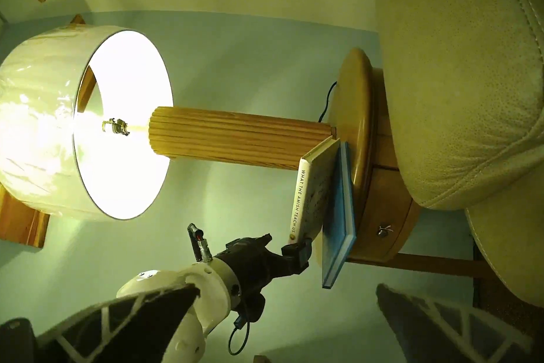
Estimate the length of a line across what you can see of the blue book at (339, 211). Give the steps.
Actual size ≈ 22.1 cm
Edge pixels: (338, 274), (341, 142)
Size in pixels = √((341 − 338)² + (274 − 142)²) = 132 px
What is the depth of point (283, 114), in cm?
109.3
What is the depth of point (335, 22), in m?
1.221
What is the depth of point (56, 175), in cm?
49.0
